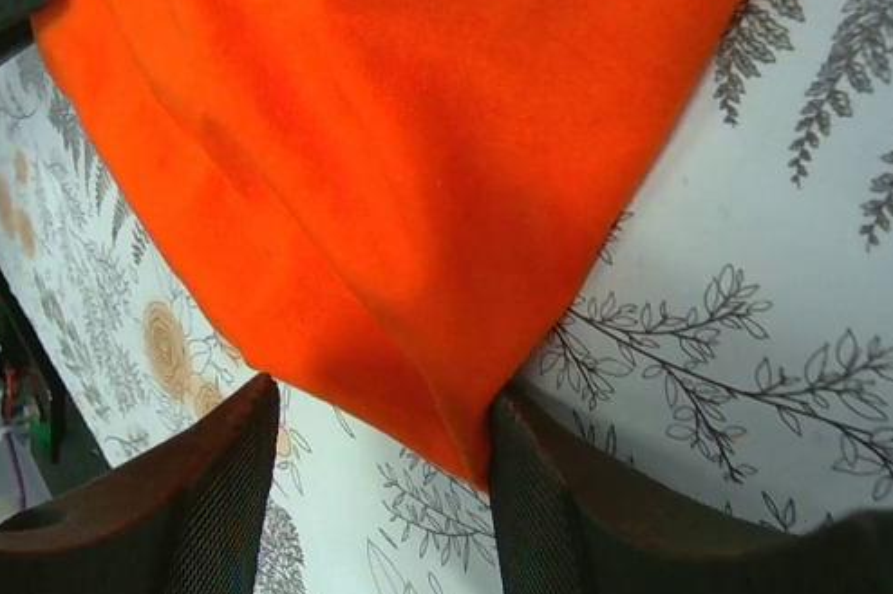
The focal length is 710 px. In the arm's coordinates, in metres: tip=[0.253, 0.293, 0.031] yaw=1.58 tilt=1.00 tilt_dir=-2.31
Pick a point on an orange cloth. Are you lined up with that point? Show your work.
Orange cloth: at (378, 89)
Going straight down, the gripper lands at: (408, 378)
Offset right in the image ≈ 0.003 m
Offset up in the image ≈ 0.060 m
Image right, in the arm's axes = (cos(yaw), sin(yaw)) = (cos(1.58), sin(1.58)) = (-0.009, 1.000)
Image up, in the arm's axes = (-sin(yaw), cos(yaw)) = (-1.000, -0.009)
Move = offset right * image right + offset up * image up = 0.003 * (-0.009, 1.000) + 0.060 * (-1.000, -0.009) = (-0.060, 0.002) m
New position = tip + move = (0.253, 0.293) + (-0.060, 0.002) = (0.193, 0.295) m
Distance to move = sqrt((-0.060)^2 + 0.002^2) = 0.060 m
Lined up (within 0.02 m)? 0.060 >= 0.02, so no
